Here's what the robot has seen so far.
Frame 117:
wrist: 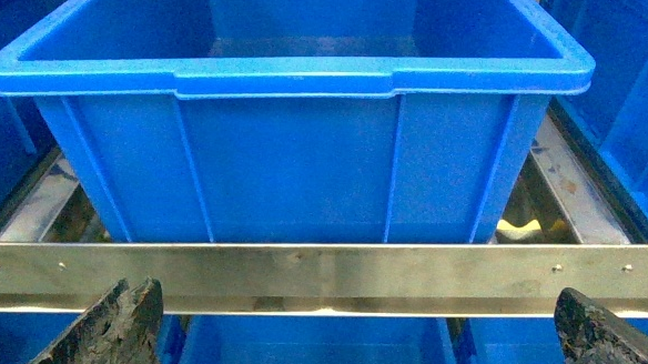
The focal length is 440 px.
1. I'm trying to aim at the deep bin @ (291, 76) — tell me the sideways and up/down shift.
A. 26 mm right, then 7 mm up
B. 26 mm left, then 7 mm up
B.
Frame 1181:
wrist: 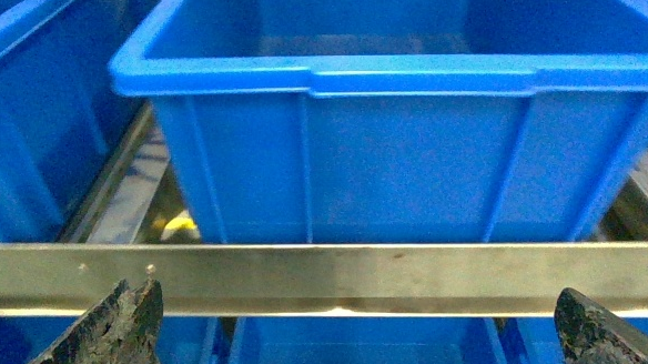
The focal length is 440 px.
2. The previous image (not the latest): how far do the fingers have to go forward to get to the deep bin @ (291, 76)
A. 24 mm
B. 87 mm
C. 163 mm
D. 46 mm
C.
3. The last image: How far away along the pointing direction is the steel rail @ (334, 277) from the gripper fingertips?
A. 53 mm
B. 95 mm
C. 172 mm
C.
